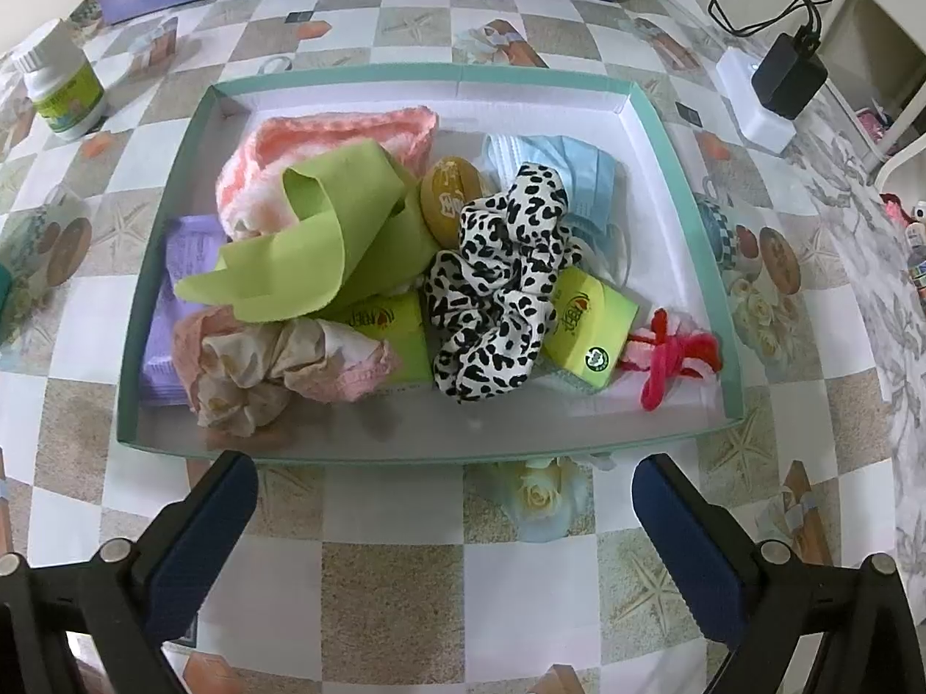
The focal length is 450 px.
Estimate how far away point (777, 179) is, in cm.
28.2
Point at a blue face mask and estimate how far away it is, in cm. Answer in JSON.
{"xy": [586, 170], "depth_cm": 22.2}
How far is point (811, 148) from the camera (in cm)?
30.9
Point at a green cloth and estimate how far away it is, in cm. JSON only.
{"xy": [361, 237], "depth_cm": 14.0}
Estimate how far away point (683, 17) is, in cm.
37.0
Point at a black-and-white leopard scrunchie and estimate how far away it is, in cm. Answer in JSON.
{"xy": [492, 290], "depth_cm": 17.7}
